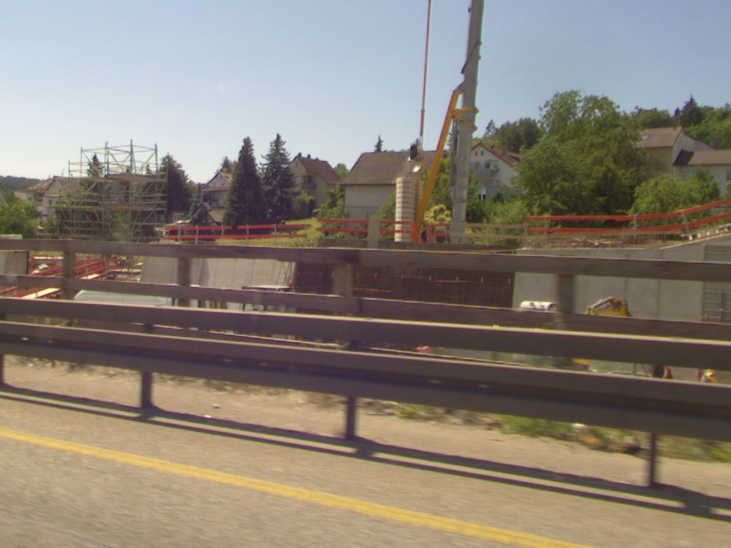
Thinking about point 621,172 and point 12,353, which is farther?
point 621,172

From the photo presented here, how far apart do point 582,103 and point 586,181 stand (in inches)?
873

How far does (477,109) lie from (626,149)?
3620cm

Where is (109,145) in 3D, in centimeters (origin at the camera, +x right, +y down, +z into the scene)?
(-1780, -862, 4777)

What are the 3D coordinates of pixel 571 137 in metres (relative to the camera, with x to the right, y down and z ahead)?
(20.85, -13.85, 79.40)

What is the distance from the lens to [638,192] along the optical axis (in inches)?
2416

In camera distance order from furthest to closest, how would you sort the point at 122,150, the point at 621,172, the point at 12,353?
1. the point at 621,172
2. the point at 122,150
3. the point at 12,353

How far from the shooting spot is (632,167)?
7287 cm

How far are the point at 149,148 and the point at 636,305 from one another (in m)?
32.8

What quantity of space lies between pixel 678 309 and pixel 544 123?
59036mm

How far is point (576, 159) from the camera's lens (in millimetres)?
72441

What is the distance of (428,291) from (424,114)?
13566 mm

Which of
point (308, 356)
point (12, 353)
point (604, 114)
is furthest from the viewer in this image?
point (604, 114)

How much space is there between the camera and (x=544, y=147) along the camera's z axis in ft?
210

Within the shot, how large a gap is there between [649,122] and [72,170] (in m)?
60.1

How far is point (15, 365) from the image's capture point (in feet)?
26.1

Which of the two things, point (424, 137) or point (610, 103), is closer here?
point (424, 137)

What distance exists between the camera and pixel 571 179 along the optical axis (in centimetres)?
6386

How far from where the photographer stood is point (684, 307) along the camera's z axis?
2808 centimetres

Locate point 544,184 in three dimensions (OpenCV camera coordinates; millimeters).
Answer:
(14926, -7485, 65401)

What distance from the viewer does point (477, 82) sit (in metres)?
41.8

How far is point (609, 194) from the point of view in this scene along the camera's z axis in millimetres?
70764
